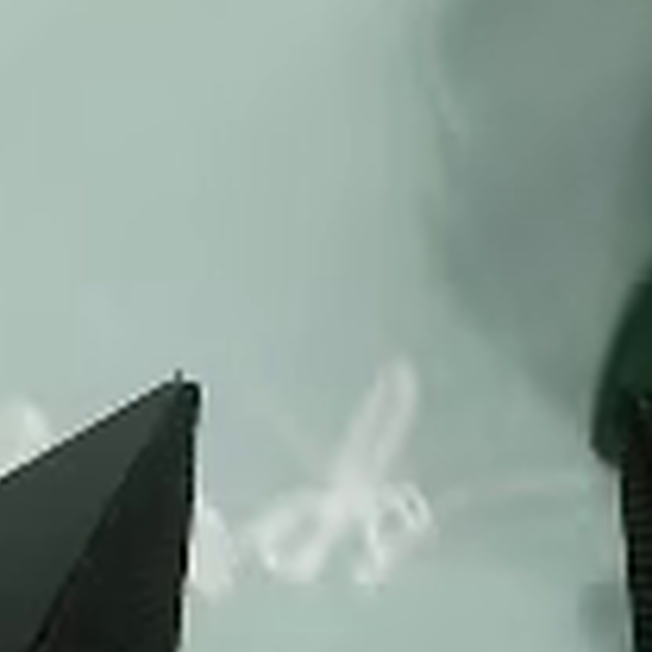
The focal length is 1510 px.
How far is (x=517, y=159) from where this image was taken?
0.262 metres

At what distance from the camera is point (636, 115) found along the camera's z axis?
0.262m

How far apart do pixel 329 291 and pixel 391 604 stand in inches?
2.54

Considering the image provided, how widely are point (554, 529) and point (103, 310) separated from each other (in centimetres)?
9.5

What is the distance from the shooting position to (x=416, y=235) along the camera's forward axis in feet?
0.869

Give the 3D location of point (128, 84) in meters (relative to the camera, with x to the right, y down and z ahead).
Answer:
(-0.033, -0.040, 0.252)

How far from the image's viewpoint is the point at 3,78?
0.827 ft

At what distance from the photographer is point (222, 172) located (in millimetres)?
258

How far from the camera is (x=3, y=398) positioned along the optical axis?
27.0cm

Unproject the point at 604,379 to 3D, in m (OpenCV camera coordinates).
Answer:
(0.052, 0.010, 0.278)

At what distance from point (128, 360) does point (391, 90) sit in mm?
66

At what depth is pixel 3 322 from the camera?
0.265 m

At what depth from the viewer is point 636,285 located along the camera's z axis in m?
0.273

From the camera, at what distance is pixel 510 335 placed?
10.73 inches

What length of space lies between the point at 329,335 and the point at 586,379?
1.91 inches

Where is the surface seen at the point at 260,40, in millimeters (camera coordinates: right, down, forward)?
(-11, -48, 252)

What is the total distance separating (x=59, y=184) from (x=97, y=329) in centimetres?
2.7

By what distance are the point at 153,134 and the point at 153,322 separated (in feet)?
0.112
